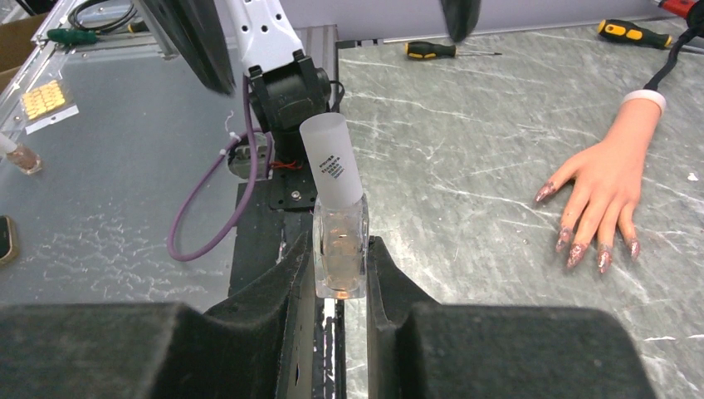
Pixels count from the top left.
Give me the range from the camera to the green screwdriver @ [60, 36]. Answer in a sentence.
That's 69.2 centimeters.
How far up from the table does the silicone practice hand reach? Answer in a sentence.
Its top is 4.2 centimeters up.
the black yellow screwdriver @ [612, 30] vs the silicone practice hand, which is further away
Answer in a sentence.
The farther one is the black yellow screwdriver.
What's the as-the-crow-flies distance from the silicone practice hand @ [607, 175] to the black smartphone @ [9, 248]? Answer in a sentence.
They're about 72.2 centimeters apart.
